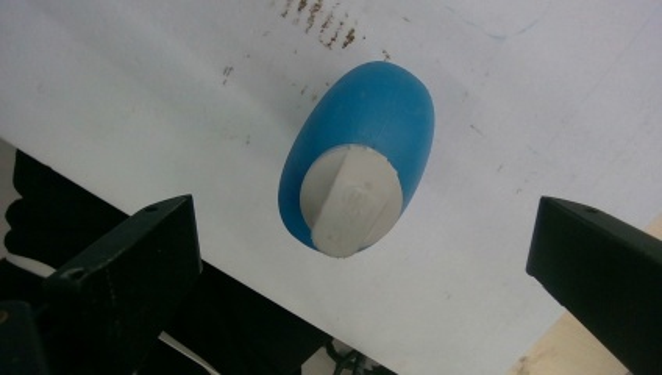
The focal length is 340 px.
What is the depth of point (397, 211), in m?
0.105
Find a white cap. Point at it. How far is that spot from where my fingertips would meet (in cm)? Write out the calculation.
Where the fingertips would meet: pixel (357, 206), depth ~ 11.2 cm
White cap: pixel (350, 199), depth ~ 9.9 cm
Forward = object depth - fingertip depth = 9.9 - 11.2 = -1.3 cm
Right of the fingertips ~ -0.3 cm
Down from the fingertips ~ -0.3 cm
Total distance = sqrt(forward**2 + right**2 + down**2) = sqrt((-1.3)**2 + (-0.3)**2 + (-0.3)**2) = 1.4 cm
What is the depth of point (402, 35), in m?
0.270
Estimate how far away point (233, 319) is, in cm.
42.5
